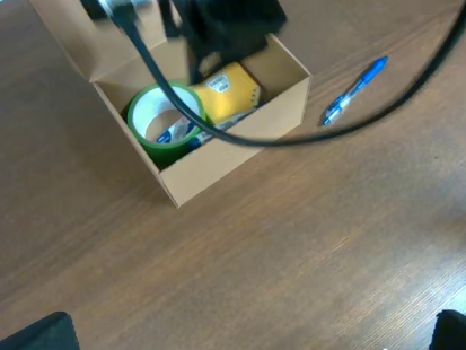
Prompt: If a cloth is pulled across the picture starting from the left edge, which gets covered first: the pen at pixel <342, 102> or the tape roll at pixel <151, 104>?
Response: the tape roll

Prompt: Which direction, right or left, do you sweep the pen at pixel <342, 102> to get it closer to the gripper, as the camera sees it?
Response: left

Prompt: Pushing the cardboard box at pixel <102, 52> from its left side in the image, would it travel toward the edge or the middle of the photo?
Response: the middle

